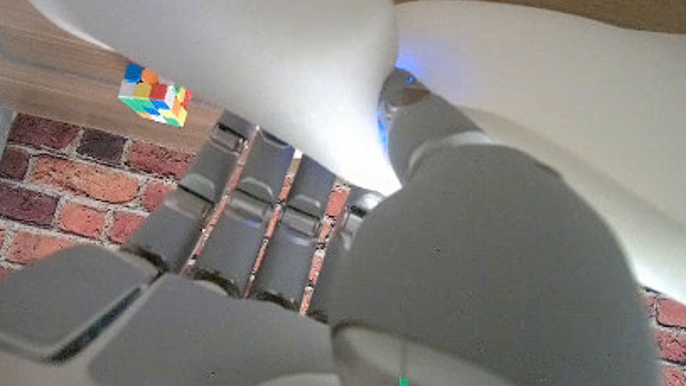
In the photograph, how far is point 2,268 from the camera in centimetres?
62.2

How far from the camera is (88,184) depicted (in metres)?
0.687

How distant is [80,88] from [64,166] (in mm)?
235

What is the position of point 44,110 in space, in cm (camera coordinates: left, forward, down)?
(55.4, 64.7, -14.2)

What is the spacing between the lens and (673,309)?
0.945m

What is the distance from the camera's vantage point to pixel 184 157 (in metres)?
0.742

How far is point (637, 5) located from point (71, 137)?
84.4 centimetres

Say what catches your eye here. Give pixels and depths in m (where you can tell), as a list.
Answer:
- cube [150,91]: 0.386 m
- foam [213,12]

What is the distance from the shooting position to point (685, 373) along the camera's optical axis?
92.4 cm

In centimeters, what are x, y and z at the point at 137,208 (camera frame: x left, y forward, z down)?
(40.9, 70.3, 2.8)

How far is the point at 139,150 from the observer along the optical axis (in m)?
0.724

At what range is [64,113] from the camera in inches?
25.61

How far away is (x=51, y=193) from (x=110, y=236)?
136 mm

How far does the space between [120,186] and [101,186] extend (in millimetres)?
34

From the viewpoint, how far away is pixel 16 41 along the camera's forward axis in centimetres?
42.3
